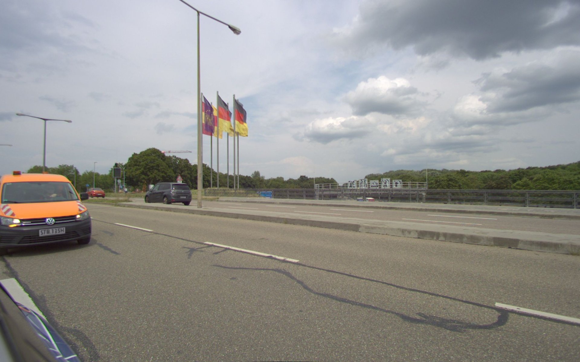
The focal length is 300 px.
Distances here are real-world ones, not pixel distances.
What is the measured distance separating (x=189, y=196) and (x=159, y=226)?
8518 millimetres

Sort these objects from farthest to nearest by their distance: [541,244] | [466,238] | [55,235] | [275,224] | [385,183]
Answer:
[385,183] > [275,224] > [55,235] > [466,238] > [541,244]

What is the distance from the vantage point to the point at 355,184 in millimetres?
49449

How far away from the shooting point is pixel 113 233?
994cm

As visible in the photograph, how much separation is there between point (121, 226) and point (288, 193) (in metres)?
21.4

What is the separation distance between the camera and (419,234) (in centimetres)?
748

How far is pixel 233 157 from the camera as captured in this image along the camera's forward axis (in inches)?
2368

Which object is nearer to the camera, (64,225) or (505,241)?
(505,241)

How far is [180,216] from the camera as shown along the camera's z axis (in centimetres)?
1492

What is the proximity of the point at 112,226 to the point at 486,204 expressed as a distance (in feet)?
73.1

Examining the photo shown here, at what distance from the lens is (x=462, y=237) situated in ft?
22.6

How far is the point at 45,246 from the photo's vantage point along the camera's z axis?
26.0 feet

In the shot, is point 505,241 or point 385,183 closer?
point 505,241

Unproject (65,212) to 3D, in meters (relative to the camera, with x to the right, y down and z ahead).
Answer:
(-5.83, 0.83, 7.97)

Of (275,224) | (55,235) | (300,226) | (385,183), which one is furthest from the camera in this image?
(385,183)

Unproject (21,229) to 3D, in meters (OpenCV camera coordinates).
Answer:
(-6.26, 1.14, 7.13)

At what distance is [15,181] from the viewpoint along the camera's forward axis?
869 centimetres

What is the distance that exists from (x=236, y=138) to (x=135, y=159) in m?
29.8

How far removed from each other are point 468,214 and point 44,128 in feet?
155

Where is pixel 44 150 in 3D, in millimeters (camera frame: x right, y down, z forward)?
(-30826, -3681, 38514)

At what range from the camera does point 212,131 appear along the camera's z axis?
60849 mm

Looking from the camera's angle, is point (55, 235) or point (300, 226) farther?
point (300, 226)

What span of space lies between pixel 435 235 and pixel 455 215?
1069cm
